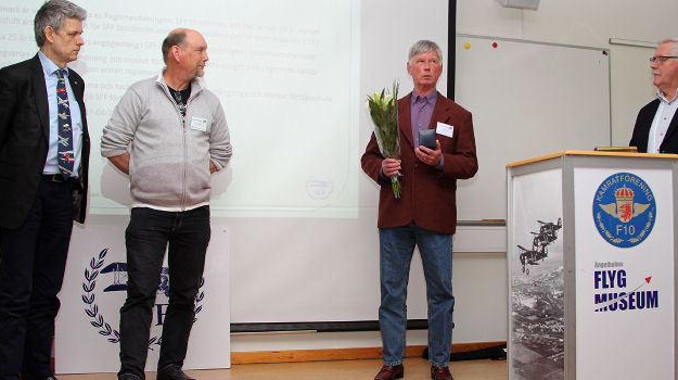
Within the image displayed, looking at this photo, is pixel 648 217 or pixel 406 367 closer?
pixel 648 217

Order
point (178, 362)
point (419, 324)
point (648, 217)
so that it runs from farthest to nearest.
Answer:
point (419, 324)
point (178, 362)
point (648, 217)

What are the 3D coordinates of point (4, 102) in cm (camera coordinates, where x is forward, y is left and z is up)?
(249, 139, 36)

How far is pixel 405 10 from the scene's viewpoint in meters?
3.68

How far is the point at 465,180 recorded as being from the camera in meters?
3.93

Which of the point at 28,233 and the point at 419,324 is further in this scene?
the point at 419,324

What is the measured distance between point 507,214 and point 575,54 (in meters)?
2.10

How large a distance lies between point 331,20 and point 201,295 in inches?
70.6

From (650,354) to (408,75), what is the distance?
6.79ft

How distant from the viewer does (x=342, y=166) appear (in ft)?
11.7

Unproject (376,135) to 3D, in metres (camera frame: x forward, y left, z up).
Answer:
(2.98, -0.19, 0.28)

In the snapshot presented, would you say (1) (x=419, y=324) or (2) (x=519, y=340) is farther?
(1) (x=419, y=324)

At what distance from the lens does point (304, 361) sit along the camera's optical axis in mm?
3478

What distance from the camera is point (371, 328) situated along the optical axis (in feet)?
11.6

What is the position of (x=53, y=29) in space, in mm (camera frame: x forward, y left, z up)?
(2622, 1251, 702)

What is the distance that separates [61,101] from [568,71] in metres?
3.28

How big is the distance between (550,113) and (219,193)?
7.73 ft

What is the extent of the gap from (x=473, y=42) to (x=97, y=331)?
9.57ft

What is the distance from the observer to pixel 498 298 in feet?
12.7

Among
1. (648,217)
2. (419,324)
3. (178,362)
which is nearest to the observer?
(648,217)

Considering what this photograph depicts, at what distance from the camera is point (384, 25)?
367 centimetres

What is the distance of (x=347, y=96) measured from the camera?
361cm

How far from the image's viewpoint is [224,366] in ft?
10.7
